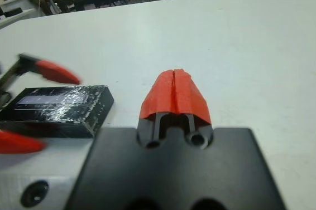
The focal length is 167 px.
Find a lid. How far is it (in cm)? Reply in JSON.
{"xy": [56, 106], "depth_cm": 16.6}
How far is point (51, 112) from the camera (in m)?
0.160
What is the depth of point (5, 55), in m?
0.390
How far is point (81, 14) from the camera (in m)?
0.622
